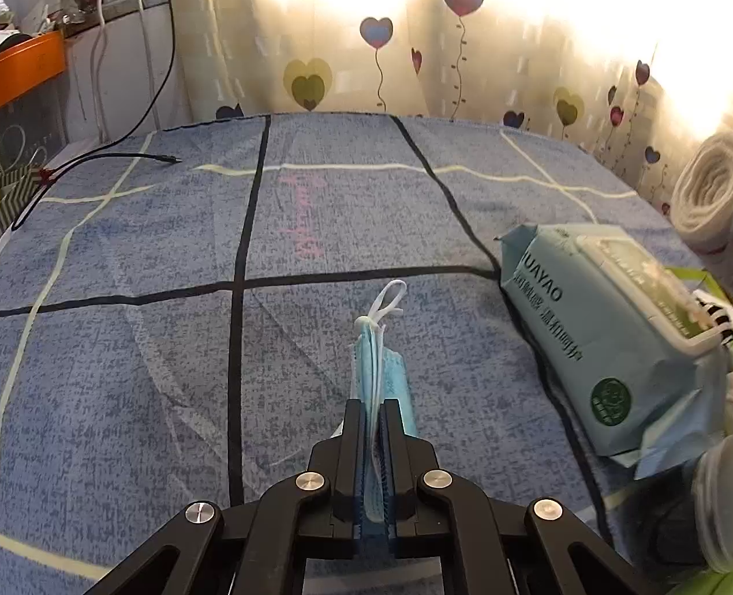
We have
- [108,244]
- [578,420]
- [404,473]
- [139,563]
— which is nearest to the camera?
[139,563]

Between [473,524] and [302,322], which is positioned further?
[302,322]

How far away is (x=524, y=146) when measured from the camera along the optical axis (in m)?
0.436

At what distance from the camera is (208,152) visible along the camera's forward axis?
0.326 metres

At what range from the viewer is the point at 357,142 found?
1.183ft

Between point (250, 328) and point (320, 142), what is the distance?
0.815ft

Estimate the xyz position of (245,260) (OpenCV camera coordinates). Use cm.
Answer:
(-7.6, -2.4, 21.4)

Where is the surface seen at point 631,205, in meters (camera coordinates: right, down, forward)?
(0.349, -0.128, 0.362)

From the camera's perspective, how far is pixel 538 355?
0.186 meters

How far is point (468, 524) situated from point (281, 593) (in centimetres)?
4.0

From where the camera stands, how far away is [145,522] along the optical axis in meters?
0.105

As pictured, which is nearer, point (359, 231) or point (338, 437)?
point (338, 437)

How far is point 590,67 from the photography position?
44.3 cm

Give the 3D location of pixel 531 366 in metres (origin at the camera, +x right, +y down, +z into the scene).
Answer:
(0.092, 0.038, 0.180)

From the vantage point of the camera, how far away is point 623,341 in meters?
0.135

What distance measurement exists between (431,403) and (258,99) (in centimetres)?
45.0

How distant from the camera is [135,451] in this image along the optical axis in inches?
4.96

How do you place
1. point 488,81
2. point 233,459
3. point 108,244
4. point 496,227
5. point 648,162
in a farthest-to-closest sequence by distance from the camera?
point 648,162 > point 488,81 > point 496,227 > point 108,244 > point 233,459

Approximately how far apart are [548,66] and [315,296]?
0.590 meters

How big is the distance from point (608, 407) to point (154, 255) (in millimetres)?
287

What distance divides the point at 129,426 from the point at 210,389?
4.7cm

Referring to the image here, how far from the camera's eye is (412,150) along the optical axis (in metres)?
0.359

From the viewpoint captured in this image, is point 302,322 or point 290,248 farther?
point 290,248
